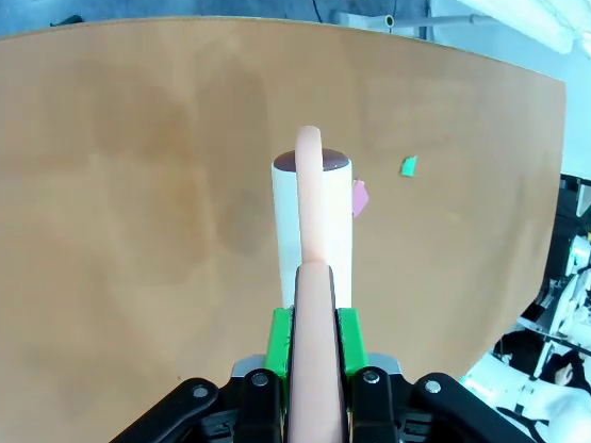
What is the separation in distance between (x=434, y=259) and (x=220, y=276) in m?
0.300

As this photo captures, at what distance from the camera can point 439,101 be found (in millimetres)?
398

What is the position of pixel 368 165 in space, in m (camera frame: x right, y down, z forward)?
(0.067, -0.051, 0.346)

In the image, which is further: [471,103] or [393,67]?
[471,103]

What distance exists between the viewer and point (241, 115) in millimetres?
256

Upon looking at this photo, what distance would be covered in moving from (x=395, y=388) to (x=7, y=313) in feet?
0.718

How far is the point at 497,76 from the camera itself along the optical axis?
1.581 feet

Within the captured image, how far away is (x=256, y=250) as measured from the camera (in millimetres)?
290

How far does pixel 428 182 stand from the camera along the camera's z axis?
417 mm

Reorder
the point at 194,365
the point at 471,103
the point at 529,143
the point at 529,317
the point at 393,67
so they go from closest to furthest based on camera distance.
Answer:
1. the point at 194,365
2. the point at 393,67
3. the point at 471,103
4. the point at 529,143
5. the point at 529,317

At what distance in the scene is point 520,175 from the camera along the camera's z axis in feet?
2.005

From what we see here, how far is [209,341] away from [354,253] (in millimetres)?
158

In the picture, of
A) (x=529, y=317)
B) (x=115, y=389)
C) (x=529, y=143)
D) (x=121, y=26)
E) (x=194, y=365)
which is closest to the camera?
(x=121, y=26)

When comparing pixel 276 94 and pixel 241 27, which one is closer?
pixel 241 27

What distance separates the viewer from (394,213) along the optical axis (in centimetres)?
38.7

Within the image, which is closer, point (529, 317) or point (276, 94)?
point (276, 94)

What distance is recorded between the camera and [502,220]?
59.3 centimetres

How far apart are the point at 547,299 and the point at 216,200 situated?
2.033 m

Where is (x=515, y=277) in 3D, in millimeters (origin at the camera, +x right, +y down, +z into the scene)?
(471, 119, 728)

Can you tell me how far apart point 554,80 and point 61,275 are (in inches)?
36.06

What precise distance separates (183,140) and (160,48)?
0.199 ft

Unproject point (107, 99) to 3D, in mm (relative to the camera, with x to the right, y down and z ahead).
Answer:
(-110, -71, 199)

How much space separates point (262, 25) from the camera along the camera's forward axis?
0.814 ft
